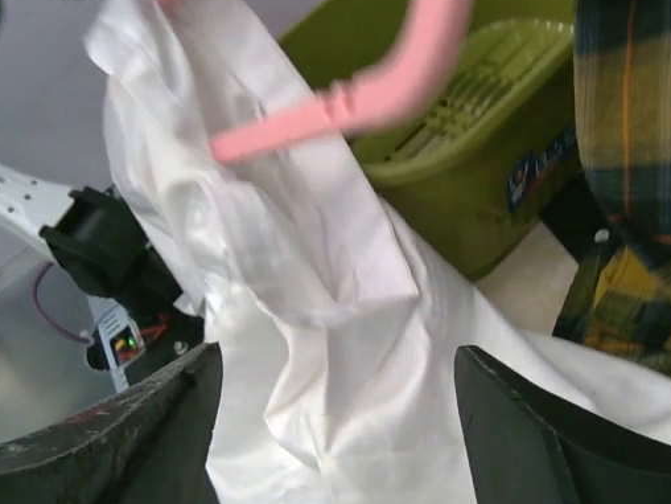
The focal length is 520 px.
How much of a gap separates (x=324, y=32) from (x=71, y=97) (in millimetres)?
398

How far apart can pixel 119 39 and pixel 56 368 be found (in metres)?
0.446

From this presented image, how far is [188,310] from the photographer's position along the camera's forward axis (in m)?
0.565

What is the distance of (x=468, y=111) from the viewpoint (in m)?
0.570

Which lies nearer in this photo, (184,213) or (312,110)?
(312,110)

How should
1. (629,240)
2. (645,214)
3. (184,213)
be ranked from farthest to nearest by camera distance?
1. (184,213)
2. (629,240)
3. (645,214)

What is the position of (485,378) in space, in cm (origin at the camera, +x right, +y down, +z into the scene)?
(3.4, 2.8, 11.3)

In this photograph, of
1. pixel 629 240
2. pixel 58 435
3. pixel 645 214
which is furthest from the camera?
pixel 629 240

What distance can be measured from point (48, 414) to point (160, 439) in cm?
55.2

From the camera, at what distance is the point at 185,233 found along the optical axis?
32.0 cm

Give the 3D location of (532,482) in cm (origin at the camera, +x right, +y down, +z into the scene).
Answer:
(3.4, 3.9, 8.5)

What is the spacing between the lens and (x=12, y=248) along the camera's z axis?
77.7 cm

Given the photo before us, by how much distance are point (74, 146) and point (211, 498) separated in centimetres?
56.3

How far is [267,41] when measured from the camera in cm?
32.1

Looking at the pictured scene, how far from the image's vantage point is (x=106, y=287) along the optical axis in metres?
0.499

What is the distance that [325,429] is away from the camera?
284mm

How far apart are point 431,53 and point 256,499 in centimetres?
31.7

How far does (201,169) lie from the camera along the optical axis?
0.957 feet

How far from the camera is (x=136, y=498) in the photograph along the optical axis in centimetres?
8.4

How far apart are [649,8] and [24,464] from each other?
27.3 centimetres

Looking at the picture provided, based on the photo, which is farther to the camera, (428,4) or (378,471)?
(378,471)

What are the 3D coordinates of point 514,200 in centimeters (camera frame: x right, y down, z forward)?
(13.9, -4.0, 40.0)

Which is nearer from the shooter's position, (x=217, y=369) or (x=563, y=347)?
(x=217, y=369)
